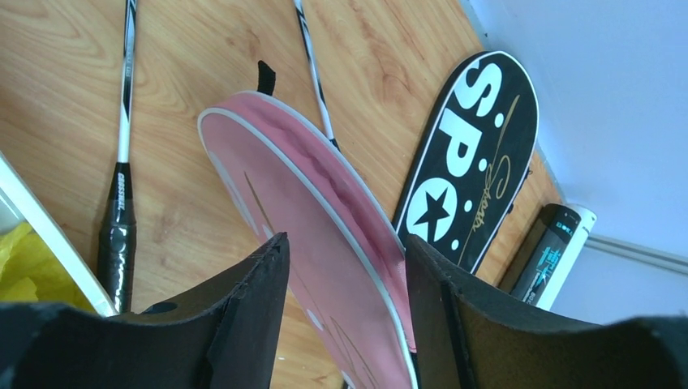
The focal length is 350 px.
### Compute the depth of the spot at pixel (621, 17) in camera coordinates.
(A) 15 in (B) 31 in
A

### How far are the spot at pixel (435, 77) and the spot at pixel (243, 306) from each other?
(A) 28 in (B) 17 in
B

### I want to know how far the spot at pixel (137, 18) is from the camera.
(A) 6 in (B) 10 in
B

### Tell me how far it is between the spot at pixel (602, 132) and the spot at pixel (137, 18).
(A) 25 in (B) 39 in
A

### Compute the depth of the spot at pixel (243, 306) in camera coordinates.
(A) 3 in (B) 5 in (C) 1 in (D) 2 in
A

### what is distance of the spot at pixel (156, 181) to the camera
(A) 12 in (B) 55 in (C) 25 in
A

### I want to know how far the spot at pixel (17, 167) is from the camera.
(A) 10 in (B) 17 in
A

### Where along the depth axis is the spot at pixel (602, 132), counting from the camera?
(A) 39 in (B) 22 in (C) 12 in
B

